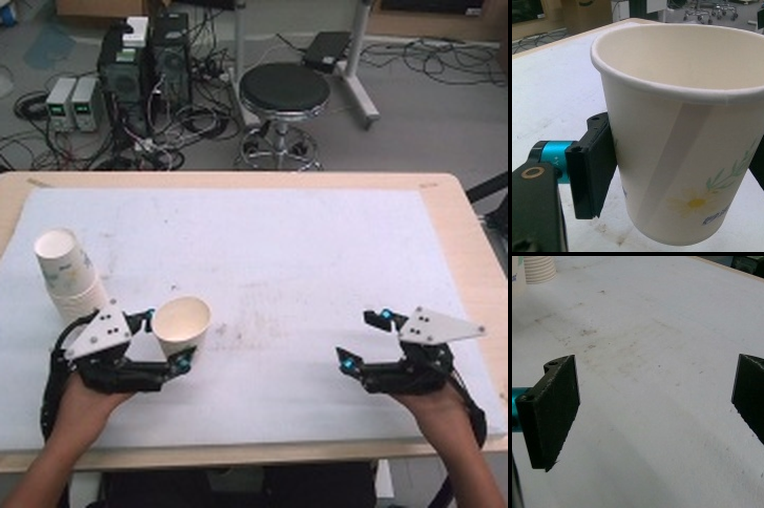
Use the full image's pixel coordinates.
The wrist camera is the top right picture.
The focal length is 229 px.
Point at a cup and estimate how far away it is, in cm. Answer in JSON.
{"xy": [690, 130], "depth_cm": 6.3}
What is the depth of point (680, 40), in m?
0.10
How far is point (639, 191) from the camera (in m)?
0.09
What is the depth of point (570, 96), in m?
0.31
